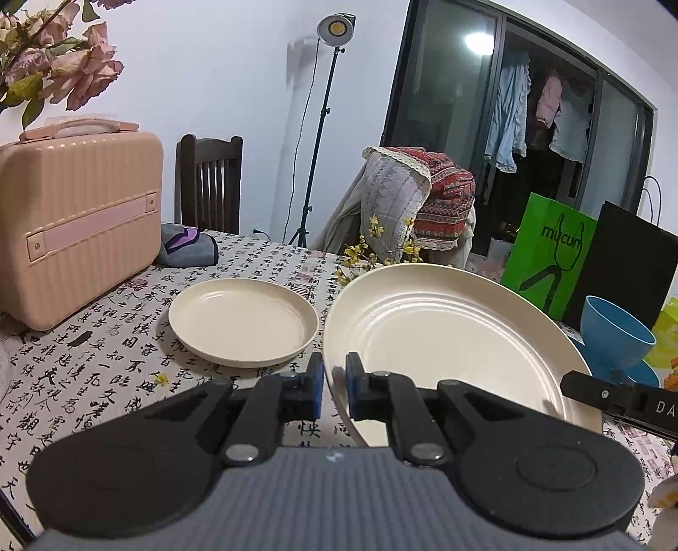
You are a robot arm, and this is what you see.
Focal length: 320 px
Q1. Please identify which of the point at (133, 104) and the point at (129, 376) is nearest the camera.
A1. The point at (129, 376)

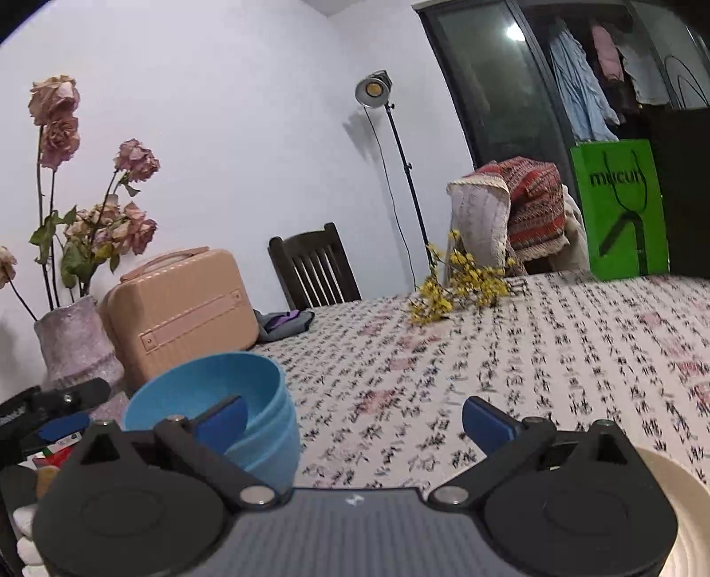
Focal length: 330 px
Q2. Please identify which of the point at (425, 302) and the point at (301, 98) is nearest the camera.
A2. The point at (425, 302)

